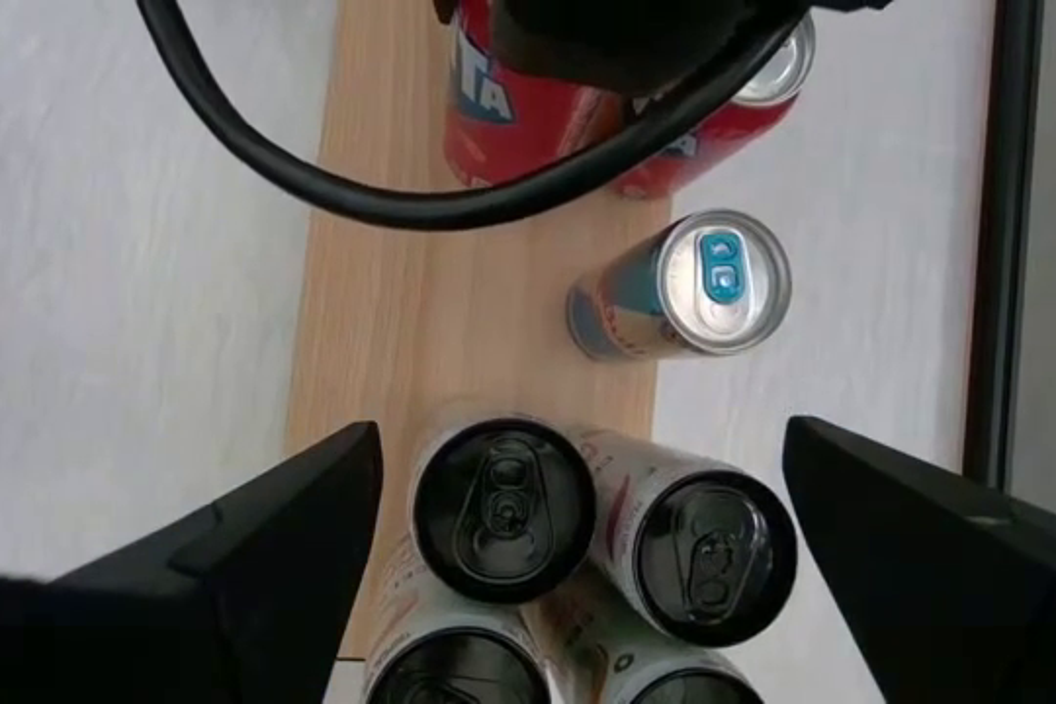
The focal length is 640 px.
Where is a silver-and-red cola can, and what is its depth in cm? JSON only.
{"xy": [687, 296], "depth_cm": 21.9}
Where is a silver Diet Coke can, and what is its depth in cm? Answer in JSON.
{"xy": [616, 663], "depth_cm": 20.1}
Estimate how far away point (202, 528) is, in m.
0.066
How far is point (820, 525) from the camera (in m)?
0.098
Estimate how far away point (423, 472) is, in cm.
18.2
